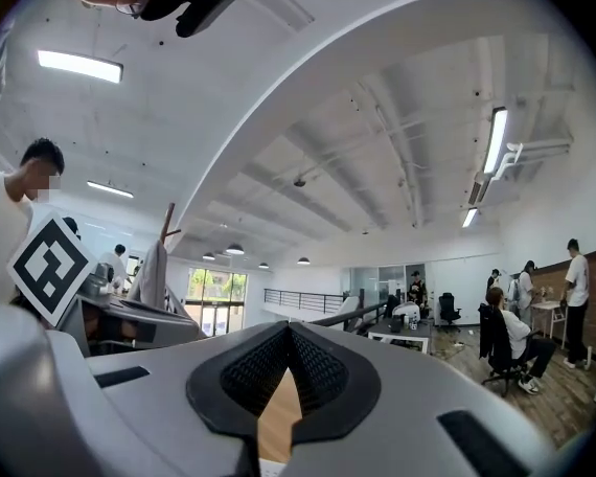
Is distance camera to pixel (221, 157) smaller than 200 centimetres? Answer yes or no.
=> Yes
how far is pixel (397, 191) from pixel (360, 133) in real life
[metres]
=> It comes to 2.054 metres.
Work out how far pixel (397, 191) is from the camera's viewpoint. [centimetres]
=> 346.3 centimetres or so.
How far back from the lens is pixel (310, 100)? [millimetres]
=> Depth: 631 millimetres.
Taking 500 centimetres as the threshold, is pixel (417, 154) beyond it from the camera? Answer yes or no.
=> No
